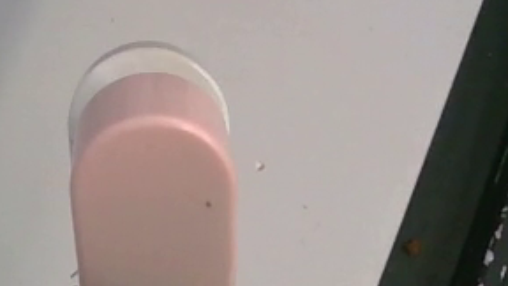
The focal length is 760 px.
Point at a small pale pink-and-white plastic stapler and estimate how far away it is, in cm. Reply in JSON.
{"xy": [149, 119], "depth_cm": 9.7}
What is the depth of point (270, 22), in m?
0.368
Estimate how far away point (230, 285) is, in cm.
10.9
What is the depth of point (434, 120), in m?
0.357
